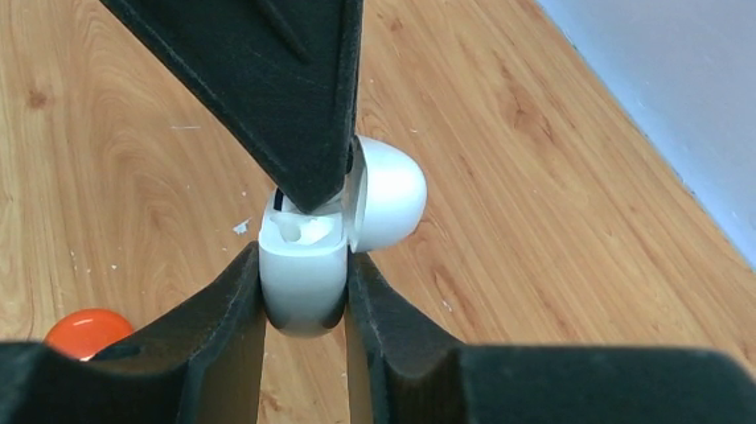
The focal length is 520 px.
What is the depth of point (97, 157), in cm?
35.6
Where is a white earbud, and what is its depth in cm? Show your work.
Location: (378, 206)
Edge pixels: (265, 305), (395, 149)
Apparent size = sqrt((395 - 265)^2 + (305 - 149)^2) = 203 px
Actual size: about 4.6 cm
Depth = focal length * actual size / apparent size = 520 * 4.6 / 203 = 11.8 cm
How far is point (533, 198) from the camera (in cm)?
46.6
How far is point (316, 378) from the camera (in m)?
0.319
